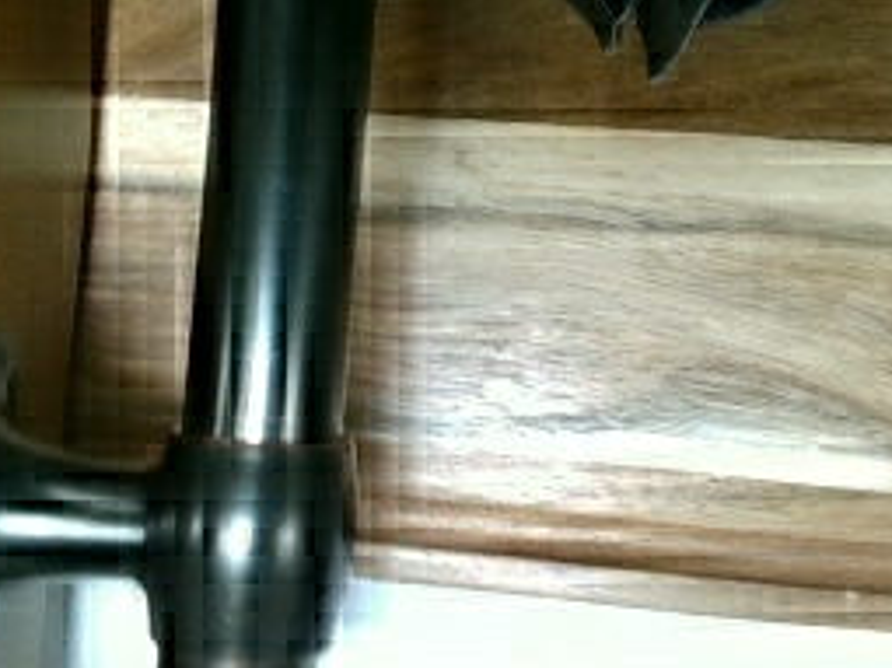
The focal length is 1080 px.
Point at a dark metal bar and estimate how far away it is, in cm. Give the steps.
Position in the image: (267, 375)
Opposite edges: (210, 128), (356, 140)
Size in pixels = √((356 - 210)² + (140 - 128)²) = 146 px
True size ≈ 2.0 cm
Depth = focal length × true size / size in pixels = 1080 × 2.0 / 146 = 14.8 cm
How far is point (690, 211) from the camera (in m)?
0.20
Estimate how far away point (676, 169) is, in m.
0.20
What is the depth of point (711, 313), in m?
0.20
